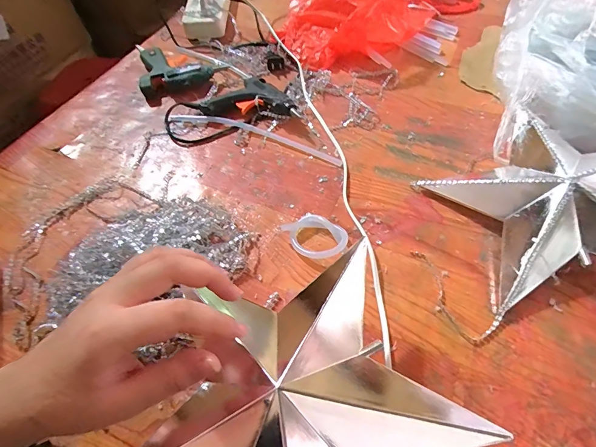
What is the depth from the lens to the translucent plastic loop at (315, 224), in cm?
39.1
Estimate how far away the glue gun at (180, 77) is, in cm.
57.1
